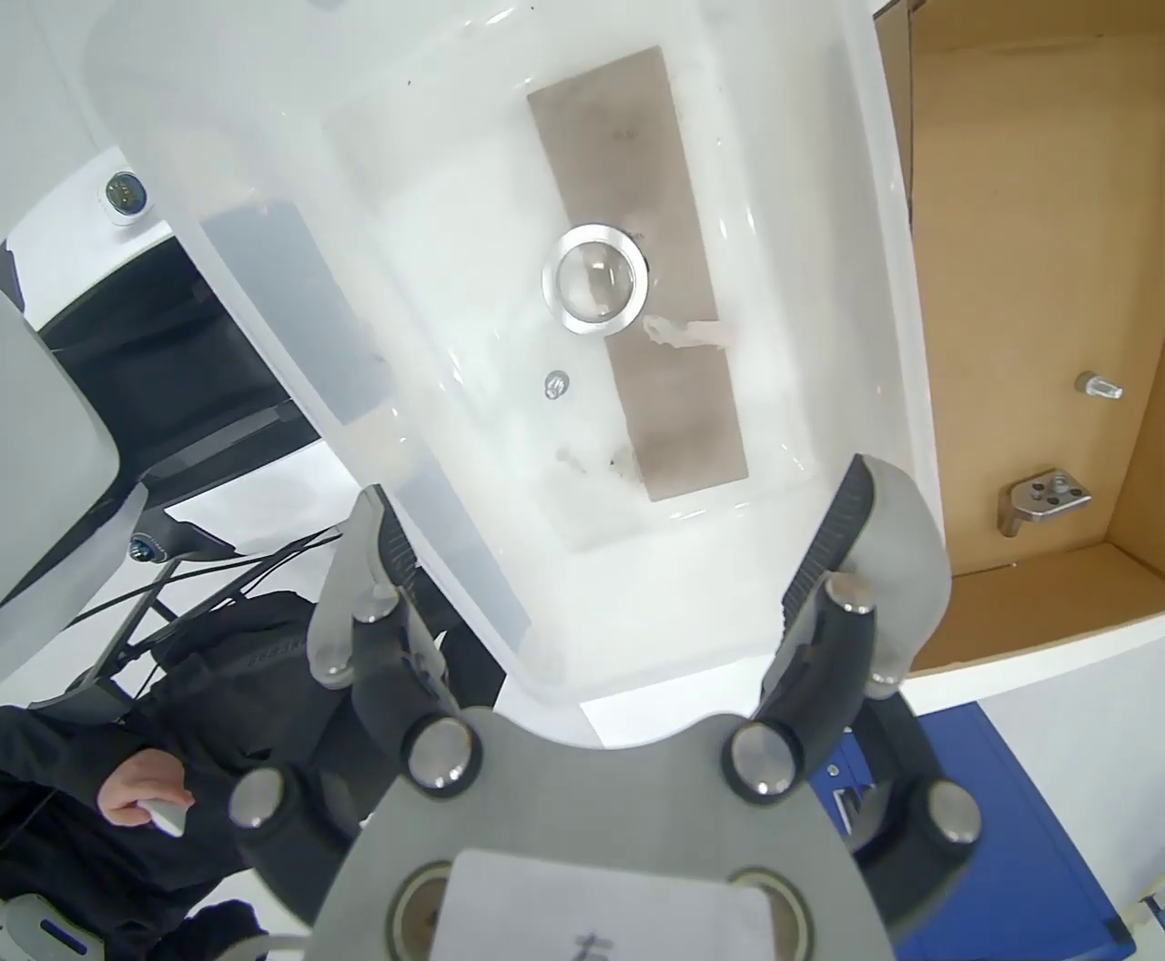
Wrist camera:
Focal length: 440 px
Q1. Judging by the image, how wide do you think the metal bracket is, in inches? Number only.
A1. 1.1

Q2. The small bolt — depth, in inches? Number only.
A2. 9.4

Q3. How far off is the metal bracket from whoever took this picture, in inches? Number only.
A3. 10.0

